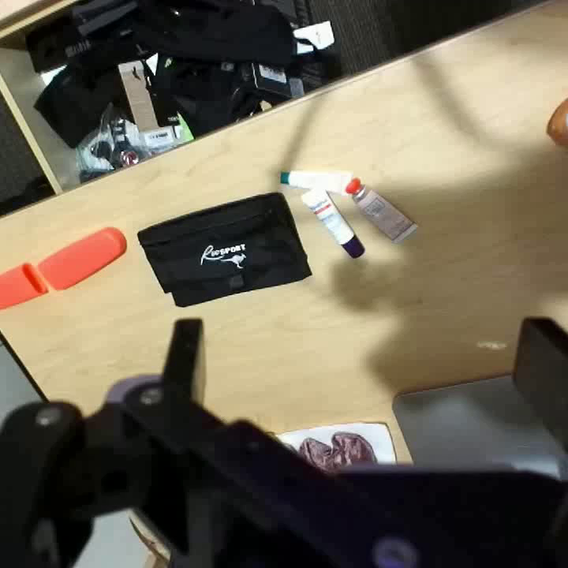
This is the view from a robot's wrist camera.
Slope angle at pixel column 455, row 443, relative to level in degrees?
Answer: about 3°
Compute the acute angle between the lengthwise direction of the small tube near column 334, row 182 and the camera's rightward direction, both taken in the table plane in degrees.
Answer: about 0°
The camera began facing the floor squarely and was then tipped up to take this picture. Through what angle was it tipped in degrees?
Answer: about 31°
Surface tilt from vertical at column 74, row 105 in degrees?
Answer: about 82°
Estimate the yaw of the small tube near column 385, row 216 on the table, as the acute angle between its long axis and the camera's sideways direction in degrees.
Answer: about 46°
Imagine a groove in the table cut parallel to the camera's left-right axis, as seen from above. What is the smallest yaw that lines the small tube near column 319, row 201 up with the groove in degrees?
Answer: about 48°
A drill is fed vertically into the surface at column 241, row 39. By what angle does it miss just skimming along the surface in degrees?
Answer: about 63°
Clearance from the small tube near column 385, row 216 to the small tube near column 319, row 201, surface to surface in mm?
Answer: about 18 millimeters
